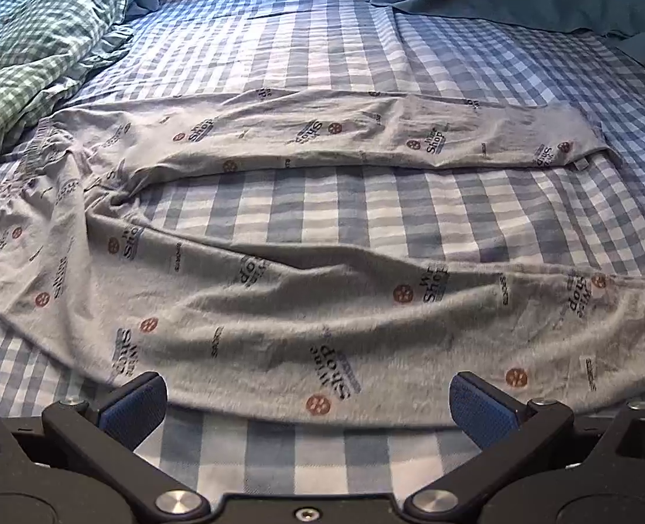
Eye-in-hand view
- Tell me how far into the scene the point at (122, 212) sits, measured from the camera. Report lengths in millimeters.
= 430
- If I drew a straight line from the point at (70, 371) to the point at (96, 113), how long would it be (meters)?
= 0.437
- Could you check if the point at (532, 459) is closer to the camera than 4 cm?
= no
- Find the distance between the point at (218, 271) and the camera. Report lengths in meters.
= 0.363
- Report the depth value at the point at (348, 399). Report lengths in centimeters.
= 29.0
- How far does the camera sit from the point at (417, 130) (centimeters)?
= 50.0
